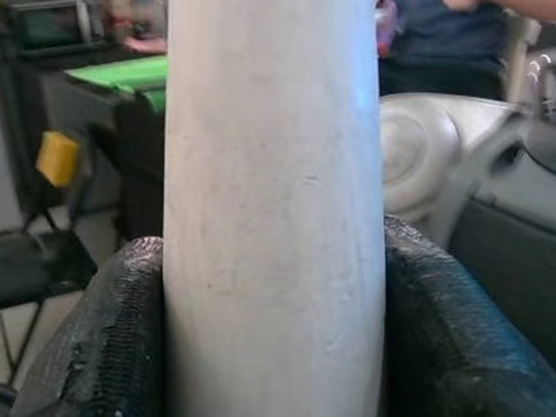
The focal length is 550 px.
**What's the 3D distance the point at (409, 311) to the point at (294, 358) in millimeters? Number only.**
16

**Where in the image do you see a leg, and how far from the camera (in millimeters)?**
(272, 207), 68 millimeters

